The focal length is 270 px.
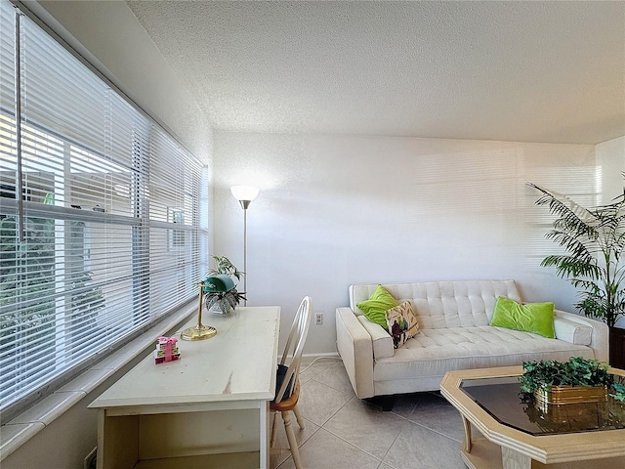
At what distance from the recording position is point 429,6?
4.29 feet

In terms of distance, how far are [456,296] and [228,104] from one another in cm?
280

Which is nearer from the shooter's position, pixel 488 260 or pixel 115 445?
pixel 115 445

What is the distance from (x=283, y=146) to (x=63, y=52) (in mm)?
1980

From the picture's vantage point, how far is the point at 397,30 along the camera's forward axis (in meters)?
1.46

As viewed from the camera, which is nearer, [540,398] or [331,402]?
[540,398]

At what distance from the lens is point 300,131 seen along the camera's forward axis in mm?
2812

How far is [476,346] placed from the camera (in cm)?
214

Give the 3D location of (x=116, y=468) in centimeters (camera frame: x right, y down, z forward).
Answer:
(-71, 85, 100)

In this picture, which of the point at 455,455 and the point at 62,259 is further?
the point at 455,455

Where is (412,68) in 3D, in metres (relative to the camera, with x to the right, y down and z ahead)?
(0.65, -1.08, 1.78)

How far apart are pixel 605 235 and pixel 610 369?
76.0 inches

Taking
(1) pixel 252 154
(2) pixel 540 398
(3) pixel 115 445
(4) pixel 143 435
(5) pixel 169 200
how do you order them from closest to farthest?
1. (3) pixel 115 445
2. (4) pixel 143 435
3. (2) pixel 540 398
4. (5) pixel 169 200
5. (1) pixel 252 154

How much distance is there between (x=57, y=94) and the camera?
0.95 meters

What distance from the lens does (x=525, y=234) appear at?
10.2 feet

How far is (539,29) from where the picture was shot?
1452 mm

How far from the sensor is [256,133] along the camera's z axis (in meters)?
2.82

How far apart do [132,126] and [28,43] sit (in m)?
0.57

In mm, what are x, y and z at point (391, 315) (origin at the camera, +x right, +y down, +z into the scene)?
(649, 665, 2266)

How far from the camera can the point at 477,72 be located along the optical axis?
1826mm

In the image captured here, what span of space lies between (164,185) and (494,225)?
3.28m

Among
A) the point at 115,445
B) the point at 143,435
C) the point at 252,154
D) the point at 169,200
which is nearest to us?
the point at 115,445

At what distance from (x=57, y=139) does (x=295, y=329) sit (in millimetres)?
1444
